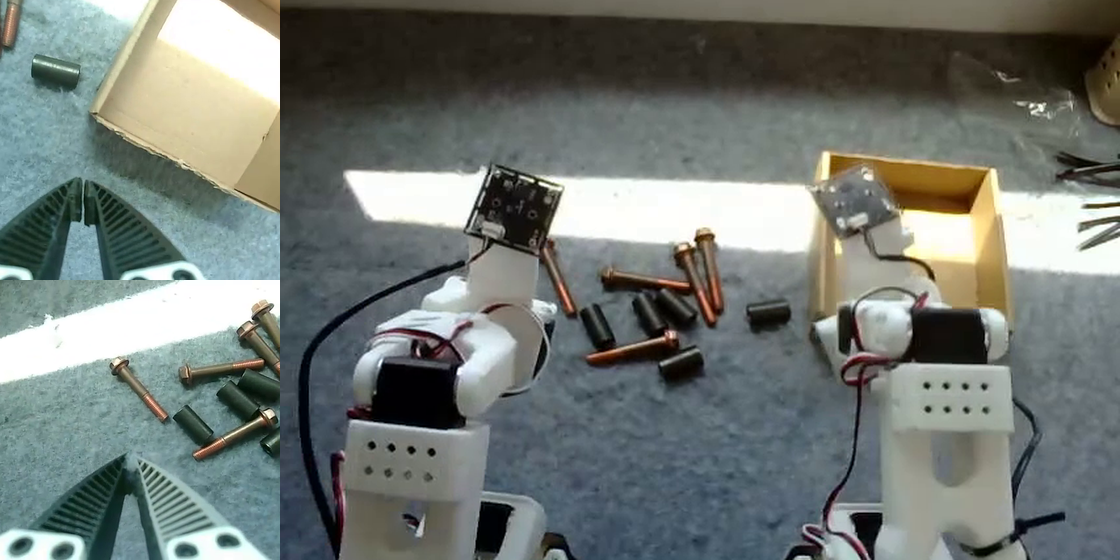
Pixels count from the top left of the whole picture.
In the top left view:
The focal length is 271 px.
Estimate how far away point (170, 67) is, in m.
0.219
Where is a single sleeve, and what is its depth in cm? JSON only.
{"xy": [56, 72], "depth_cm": 19.7}
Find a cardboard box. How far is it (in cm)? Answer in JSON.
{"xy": [191, 111], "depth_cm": 22.4}
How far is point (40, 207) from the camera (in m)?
0.104
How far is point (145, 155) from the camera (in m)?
0.223
